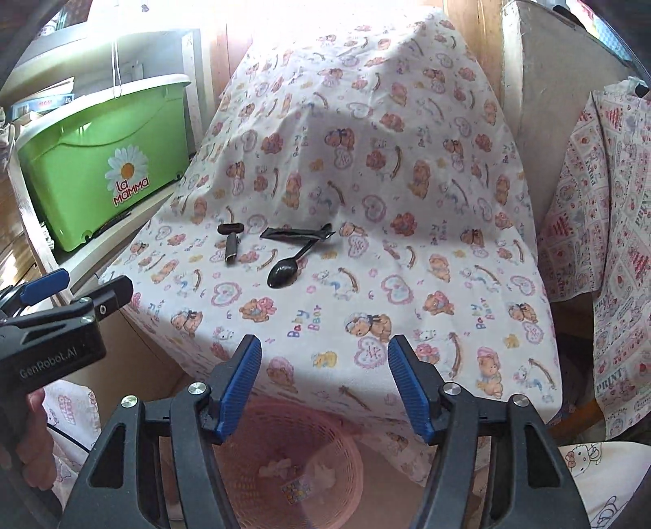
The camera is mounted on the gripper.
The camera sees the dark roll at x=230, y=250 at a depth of 0.276 m.
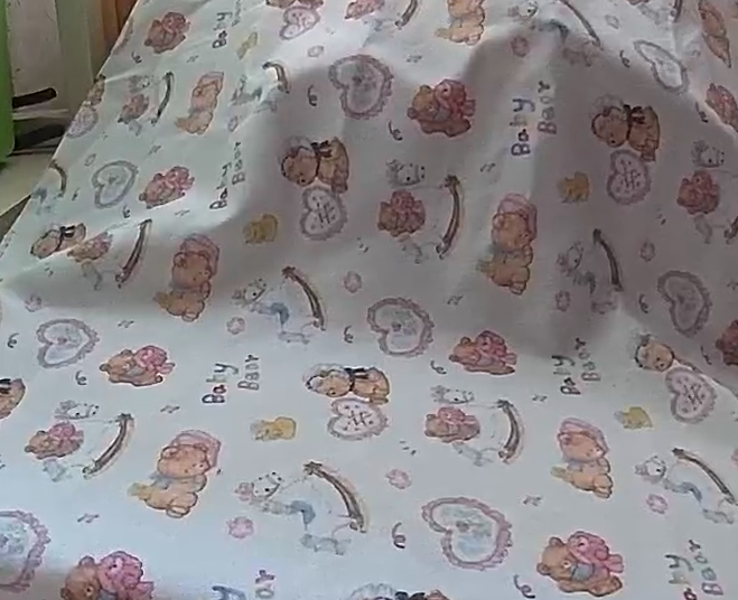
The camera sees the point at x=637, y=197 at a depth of 0.347 m.
